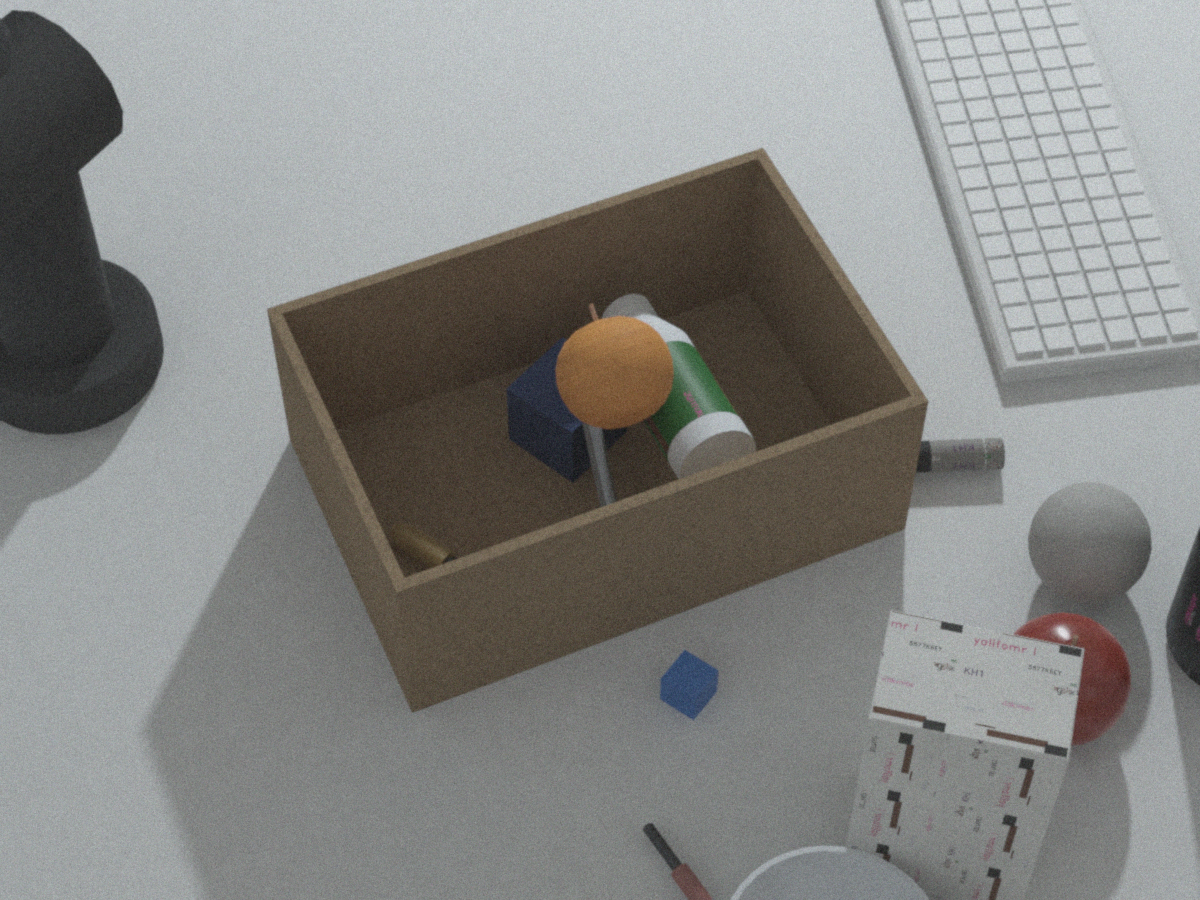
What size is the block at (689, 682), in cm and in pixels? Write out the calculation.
Actual size ≈ 3.0 cm
Endpoints: (674, 708), (703, 661)
Apparent size = sqrt((703 - 674)^2 + (708 - 661)^2) = 55 px
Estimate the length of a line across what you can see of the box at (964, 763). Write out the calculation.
Actual size ≈ 9.1 cm
Endpoints: (865, 744), (1060, 782)
Apparent size = sqrt((1060 - 865)^2 + (782 - 744)^2) = 199 px
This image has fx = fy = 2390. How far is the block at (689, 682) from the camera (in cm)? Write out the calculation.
Depth = focal length * actual size / apparent size = 2390 * 3.0 / 55 = 130.4 cm
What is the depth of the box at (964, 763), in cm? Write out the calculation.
Depth = focal length * actual size / apparent size = 2390 * 9.1 / 199 = 109.3 cm
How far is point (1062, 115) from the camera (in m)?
1.526
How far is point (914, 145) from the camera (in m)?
1.534
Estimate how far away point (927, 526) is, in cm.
135.8
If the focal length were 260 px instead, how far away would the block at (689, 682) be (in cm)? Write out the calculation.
Depth = focal length * actual size / apparent size = 260 * 3.0 / 55 = 14.2 cm
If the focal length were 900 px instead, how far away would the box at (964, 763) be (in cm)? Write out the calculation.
Depth = focal length * actual size / apparent size = 900 * 9.1 / 199 = 41.2 cm
